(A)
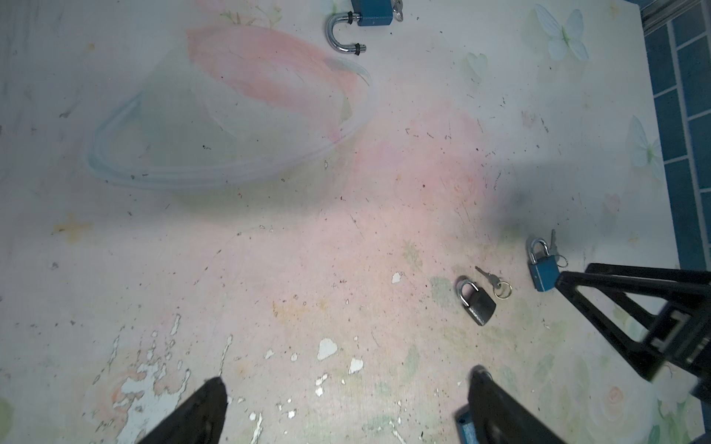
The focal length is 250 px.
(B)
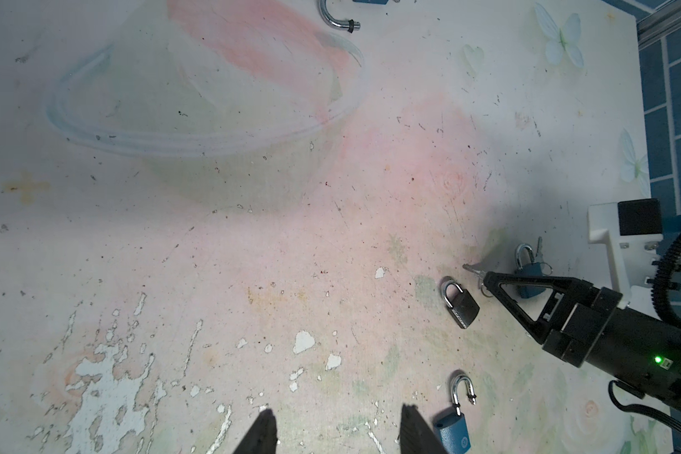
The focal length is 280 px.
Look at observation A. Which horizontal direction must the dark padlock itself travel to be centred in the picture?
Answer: Left.
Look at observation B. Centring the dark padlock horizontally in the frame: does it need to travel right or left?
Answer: Left.
